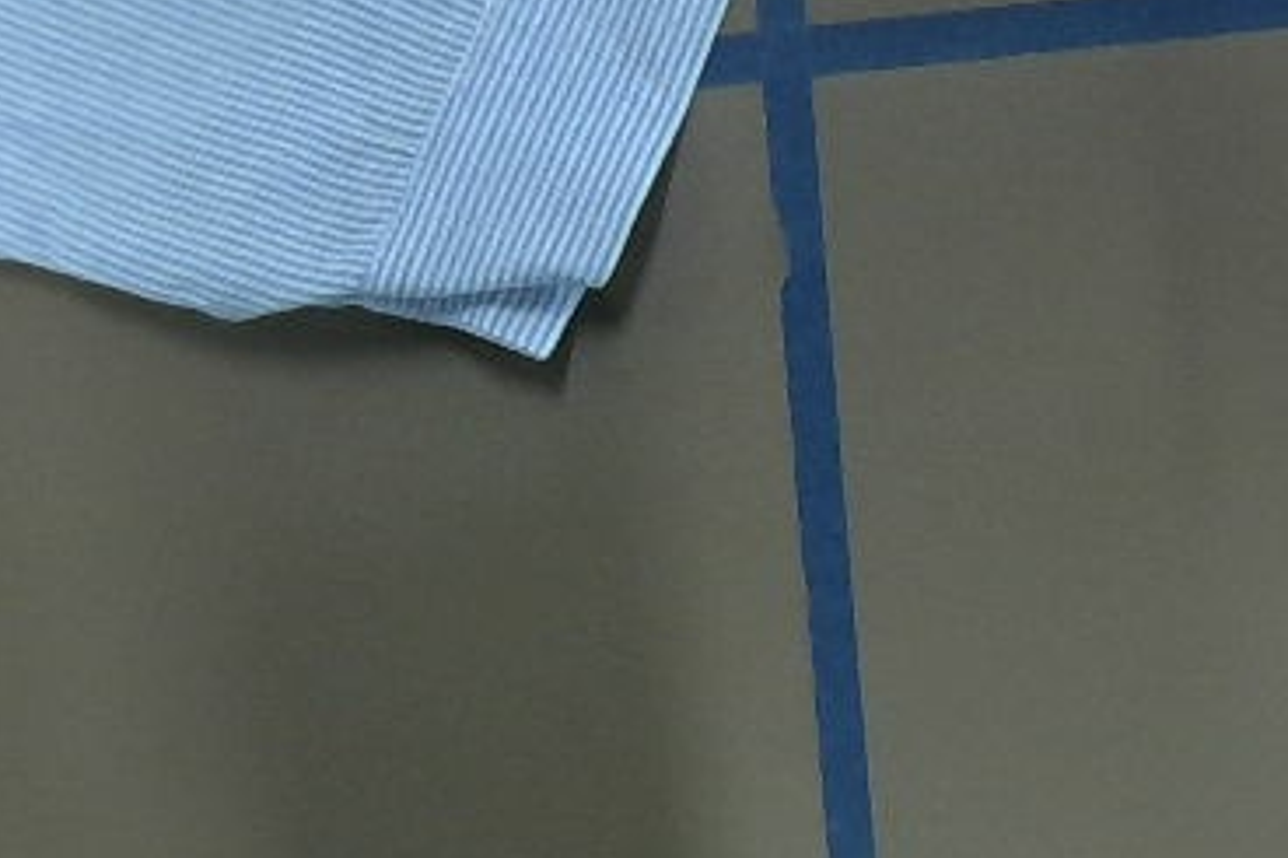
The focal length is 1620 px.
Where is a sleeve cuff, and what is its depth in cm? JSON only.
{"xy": [575, 82], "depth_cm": 32.5}
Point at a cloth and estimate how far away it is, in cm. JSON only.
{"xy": [243, 61], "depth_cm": 33.0}
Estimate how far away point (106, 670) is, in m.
0.341
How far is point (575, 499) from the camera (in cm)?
33.6
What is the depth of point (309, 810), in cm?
34.1
